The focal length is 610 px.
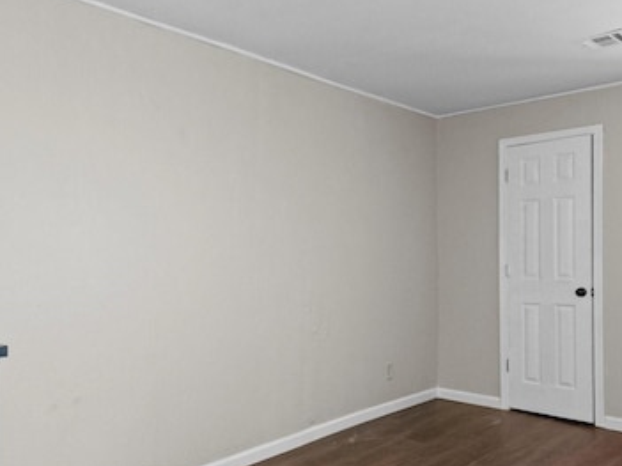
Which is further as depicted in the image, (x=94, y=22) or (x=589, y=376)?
(x=589, y=376)

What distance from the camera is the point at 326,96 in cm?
423

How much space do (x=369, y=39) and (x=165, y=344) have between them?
1.99 m

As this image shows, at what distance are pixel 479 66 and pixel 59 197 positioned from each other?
104 inches

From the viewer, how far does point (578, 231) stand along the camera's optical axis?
4468 mm

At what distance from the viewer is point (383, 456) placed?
146 inches

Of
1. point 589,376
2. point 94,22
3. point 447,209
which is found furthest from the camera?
point 447,209

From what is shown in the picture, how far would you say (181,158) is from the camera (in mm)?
3257

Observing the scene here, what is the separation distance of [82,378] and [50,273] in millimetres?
510

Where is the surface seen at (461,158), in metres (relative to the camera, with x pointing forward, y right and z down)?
(5.12, 1.25, -0.61)

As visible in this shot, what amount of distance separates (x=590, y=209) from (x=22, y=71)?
147 inches

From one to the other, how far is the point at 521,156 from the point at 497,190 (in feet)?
1.04

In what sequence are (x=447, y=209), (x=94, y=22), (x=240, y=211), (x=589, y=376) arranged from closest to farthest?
(x=94, y=22) → (x=240, y=211) → (x=589, y=376) → (x=447, y=209)

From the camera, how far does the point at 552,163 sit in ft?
15.1

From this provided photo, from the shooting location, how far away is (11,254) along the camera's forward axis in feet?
8.37

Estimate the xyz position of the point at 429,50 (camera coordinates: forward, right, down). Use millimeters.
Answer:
(3607, 685, -1051)

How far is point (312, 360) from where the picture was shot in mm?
4023

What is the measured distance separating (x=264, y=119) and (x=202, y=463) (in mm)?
2032

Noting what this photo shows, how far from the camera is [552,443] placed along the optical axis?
3.95 meters

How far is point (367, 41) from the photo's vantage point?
11.4 ft

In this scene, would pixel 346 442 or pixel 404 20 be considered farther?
pixel 346 442

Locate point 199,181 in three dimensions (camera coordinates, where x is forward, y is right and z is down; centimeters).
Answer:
(334, -61, -28)

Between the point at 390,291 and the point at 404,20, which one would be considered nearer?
the point at 404,20
